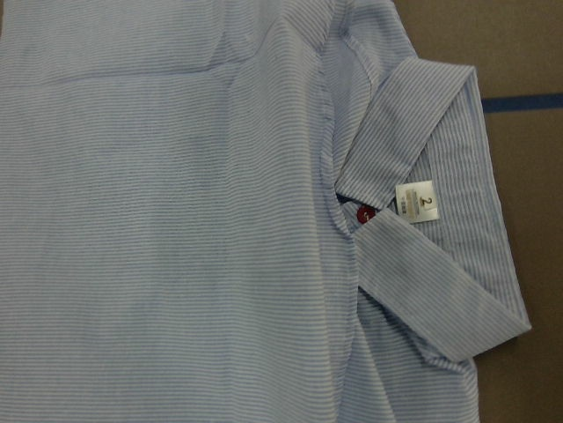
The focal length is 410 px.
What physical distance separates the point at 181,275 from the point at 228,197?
0.06m

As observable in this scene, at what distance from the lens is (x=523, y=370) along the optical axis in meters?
0.24

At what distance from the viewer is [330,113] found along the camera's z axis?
0.27 m

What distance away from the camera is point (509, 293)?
0.24 metres

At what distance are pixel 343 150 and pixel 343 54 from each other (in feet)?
0.25

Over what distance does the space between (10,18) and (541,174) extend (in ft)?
1.45

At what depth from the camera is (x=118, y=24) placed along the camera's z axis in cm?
33.1

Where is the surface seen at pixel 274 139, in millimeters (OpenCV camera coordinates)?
(-5, -46, 266)

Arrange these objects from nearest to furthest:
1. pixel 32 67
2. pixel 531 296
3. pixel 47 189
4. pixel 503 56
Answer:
pixel 531 296
pixel 503 56
pixel 47 189
pixel 32 67

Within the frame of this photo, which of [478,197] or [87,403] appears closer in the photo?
[478,197]

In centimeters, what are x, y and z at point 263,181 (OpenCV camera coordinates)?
(-1.2, -1.8, 26.1)

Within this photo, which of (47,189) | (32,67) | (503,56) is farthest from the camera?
(32,67)

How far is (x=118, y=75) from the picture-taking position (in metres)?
0.32

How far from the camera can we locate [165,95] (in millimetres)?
313

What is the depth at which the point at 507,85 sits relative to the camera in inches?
10.35

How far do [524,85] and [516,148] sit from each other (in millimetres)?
42

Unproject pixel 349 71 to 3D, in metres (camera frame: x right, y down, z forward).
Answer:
(0.045, -0.093, 0.275)

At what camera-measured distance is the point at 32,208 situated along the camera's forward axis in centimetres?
32.0

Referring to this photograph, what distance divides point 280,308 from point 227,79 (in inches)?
6.84

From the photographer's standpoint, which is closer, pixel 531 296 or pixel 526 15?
pixel 531 296

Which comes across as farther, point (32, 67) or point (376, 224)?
point (32, 67)

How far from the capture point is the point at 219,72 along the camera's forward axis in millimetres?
308

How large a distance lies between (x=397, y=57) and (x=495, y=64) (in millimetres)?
63
